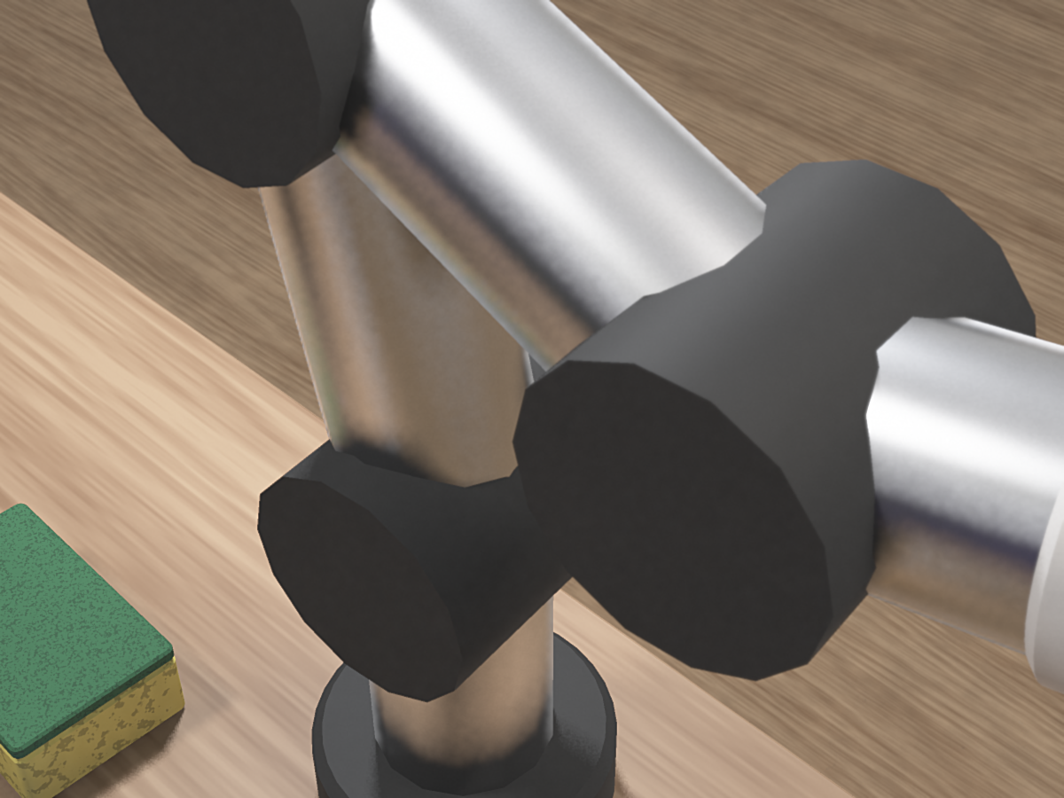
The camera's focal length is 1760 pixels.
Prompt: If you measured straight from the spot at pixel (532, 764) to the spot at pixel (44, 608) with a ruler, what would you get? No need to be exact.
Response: 19 centimeters

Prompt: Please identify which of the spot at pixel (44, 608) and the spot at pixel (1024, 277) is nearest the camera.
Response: The spot at pixel (44, 608)

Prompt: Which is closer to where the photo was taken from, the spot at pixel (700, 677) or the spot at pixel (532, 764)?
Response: The spot at pixel (532, 764)

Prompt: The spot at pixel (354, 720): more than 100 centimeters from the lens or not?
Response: No

